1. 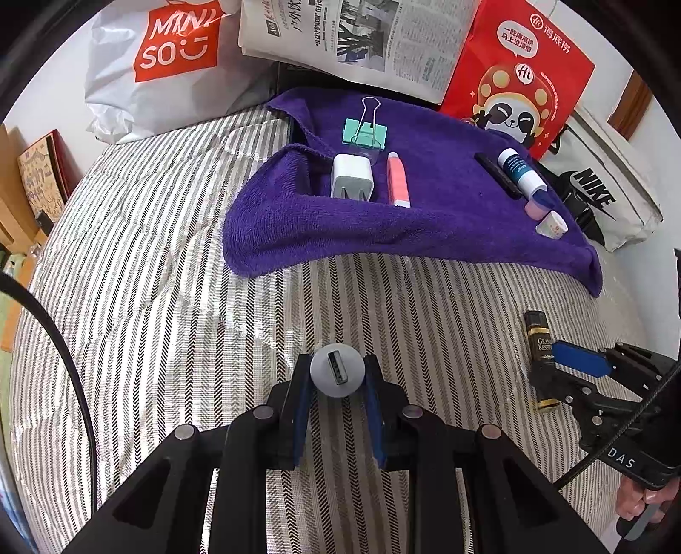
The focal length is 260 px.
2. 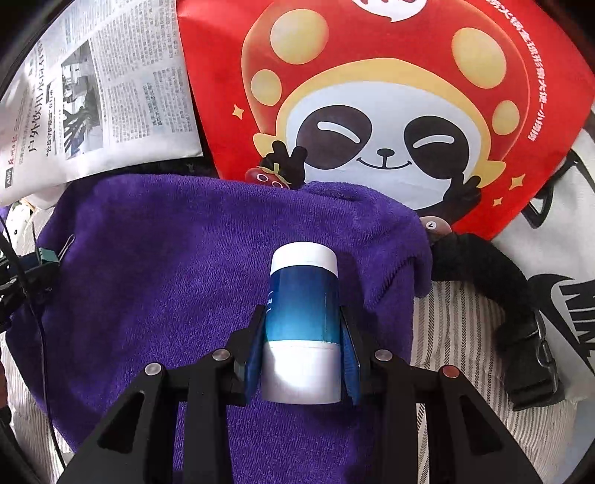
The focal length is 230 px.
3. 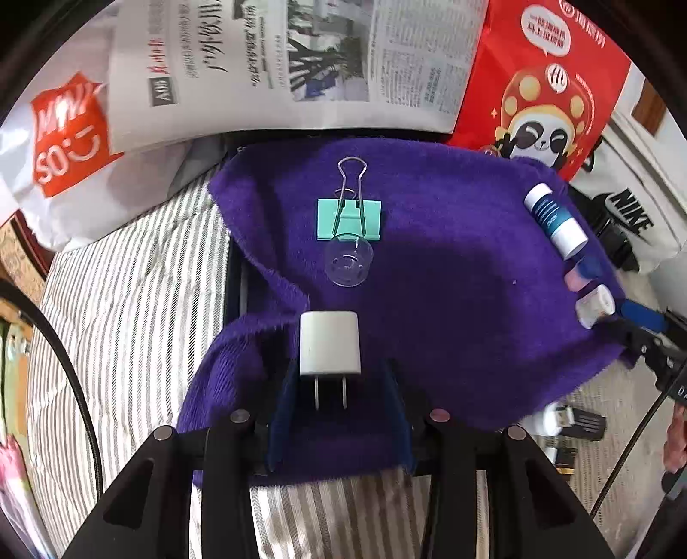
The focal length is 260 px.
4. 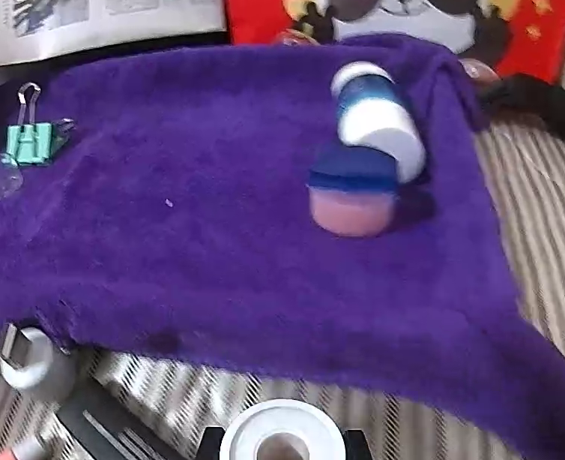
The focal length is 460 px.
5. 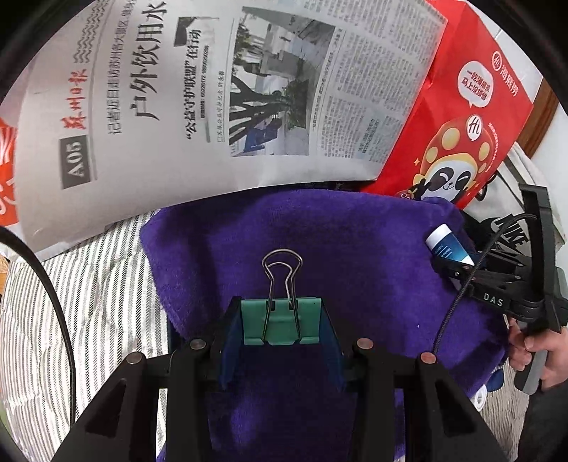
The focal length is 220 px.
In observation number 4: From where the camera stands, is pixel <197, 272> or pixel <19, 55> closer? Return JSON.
{"result": "pixel <197, 272>"}

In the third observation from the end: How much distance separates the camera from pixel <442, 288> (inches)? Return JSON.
{"result_in": 6.4}

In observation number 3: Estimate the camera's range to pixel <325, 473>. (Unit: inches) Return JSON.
{"result_in": 3.9}

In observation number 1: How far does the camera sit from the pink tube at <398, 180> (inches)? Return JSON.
{"result_in": 7.2}

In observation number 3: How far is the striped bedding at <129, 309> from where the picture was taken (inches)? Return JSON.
{"result_in": 5.7}

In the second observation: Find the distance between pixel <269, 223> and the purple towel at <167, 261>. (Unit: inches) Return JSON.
{"result_in": 3.1}

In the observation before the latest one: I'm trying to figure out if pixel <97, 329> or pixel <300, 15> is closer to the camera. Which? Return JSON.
{"result": "pixel <97, 329>"}

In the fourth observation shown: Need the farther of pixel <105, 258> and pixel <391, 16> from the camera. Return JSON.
{"result": "pixel <391, 16>"}

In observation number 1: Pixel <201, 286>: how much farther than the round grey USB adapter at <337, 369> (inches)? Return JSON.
{"result_in": 1.3}

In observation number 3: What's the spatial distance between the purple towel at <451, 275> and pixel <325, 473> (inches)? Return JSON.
{"result_in": 5.6}

